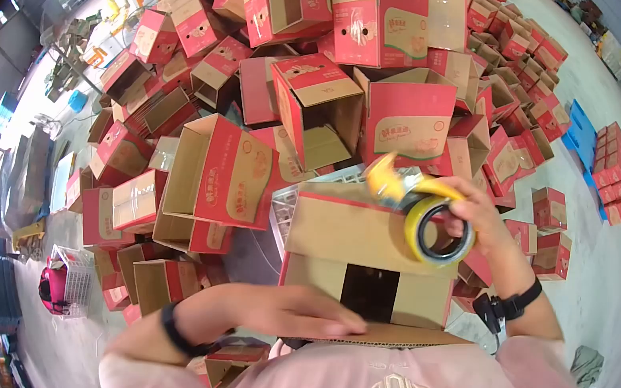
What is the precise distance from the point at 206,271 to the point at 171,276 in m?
0.282

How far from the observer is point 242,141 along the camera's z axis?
0.642 meters

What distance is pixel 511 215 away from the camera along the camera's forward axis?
1261mm

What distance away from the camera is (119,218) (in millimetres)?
742

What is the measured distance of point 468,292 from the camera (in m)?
0.995

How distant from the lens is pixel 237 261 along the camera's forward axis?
125.4 cm

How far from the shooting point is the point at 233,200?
2.043 ft

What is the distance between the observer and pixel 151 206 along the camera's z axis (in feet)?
2.439

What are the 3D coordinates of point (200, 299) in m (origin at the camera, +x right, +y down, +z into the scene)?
(-0.116, 0.109, 0.219)

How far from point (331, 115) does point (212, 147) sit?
495mm

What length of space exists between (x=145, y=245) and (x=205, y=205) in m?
0.641

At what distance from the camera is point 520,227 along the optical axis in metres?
0.969

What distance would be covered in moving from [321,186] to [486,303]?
0.464m

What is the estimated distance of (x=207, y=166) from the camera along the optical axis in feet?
1.784

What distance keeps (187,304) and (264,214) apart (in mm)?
536

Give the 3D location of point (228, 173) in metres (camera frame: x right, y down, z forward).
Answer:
(-0.210, -0.054, 0.601)

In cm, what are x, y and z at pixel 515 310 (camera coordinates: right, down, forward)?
(28.2, 15.8, 21.8)

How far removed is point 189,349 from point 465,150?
910mm
